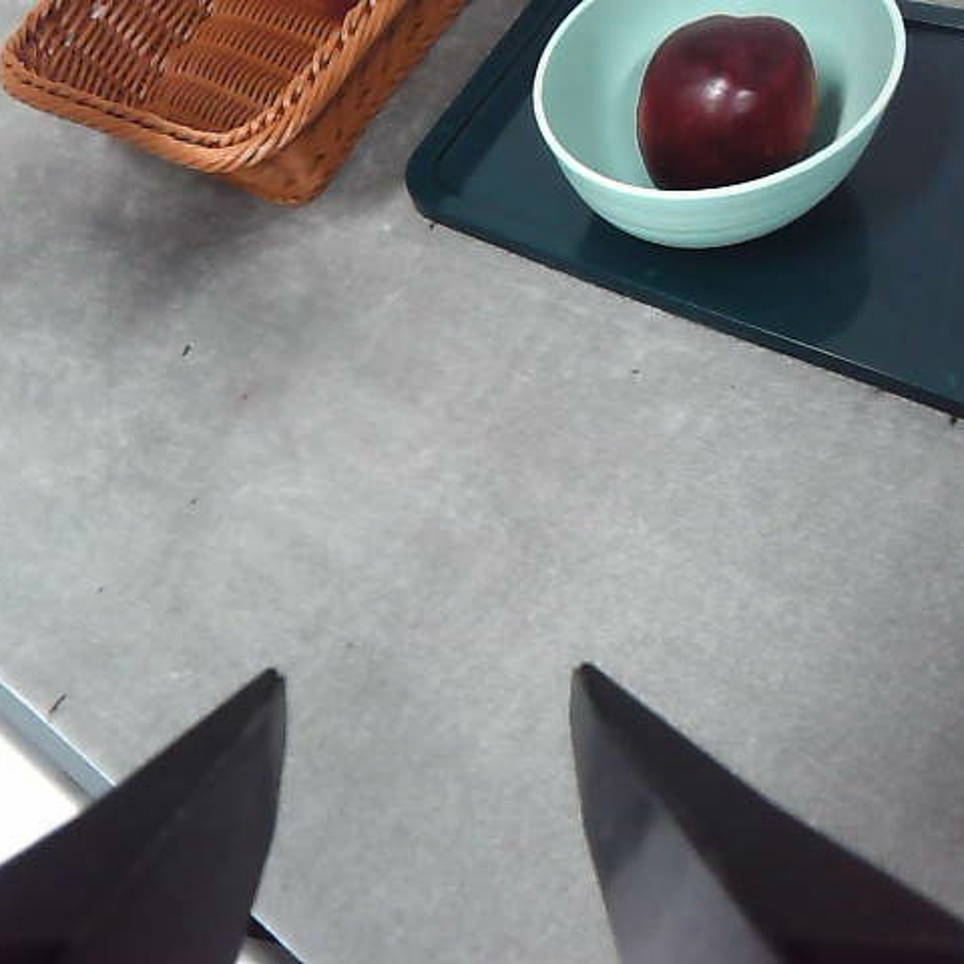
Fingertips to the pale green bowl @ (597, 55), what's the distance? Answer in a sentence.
Measured at the fingertips, my distance to the pale green bowl is 306mm.
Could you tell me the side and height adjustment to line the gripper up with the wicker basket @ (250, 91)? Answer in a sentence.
The lateral and vertical move bringing the gripper in line with the wicker basket is 87mm to the left and 89mm up.
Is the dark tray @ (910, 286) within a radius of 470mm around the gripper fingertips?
yes
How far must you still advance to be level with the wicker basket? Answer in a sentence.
The axial distance from the jaws to the wicker basket is 391mm.
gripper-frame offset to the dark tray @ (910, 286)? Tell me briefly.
You'd move 167mm to the right, 21mm up and 211mm forward.
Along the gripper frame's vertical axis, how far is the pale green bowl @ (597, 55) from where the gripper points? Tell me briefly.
Move 98mm up.
